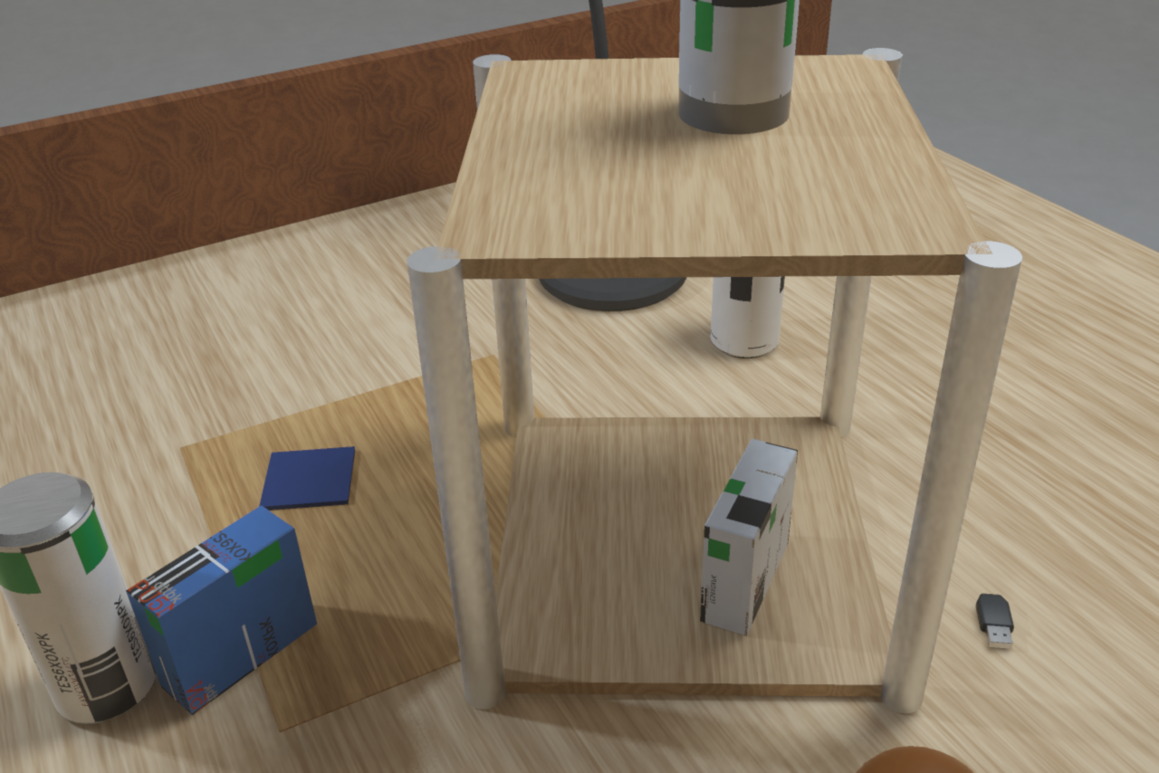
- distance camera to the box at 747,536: 57.2 cm
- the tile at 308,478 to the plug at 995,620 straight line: 43.4 cm
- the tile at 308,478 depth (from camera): 74.3 cm
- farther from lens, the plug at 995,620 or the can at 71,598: the plug
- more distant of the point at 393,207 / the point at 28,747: the point at 393,207
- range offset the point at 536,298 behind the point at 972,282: 50.0 cm
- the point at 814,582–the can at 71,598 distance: 39.5 cm
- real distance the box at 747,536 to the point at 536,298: 41.2 cm
